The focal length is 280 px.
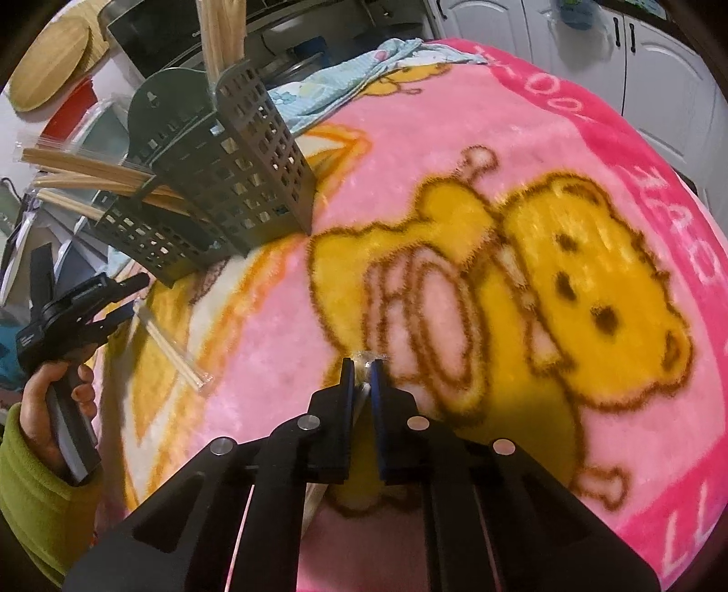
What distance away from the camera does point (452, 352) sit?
118 millimetres

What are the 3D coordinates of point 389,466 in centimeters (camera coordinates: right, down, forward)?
(0.8, 4.6, 6.6)

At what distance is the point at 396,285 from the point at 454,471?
99 mm

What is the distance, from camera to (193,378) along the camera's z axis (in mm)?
165

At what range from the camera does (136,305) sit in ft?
0.821

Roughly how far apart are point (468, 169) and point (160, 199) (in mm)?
212

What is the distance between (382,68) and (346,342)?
39.2cm

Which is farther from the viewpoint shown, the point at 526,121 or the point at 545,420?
the point at 526,121

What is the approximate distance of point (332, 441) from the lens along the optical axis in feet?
0.243

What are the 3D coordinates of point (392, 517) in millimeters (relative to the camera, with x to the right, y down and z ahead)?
(13, 93, 91)

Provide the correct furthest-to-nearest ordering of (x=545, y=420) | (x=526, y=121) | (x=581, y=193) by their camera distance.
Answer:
(x=526, y=121) > (x=581, y=193) > (x=545, y=420)

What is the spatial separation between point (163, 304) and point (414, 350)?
9.59 inches

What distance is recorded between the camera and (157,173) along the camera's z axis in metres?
0.124

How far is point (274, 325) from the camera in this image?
0.161m

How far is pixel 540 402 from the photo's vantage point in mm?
93

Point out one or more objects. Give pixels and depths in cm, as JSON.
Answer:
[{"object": "pink bear blanket", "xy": [569, 150], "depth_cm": 13.9}, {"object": "green lattice utensil holder", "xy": [237, 169], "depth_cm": 13.8}]

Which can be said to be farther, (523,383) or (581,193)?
(581,193)

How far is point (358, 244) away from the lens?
166 mm
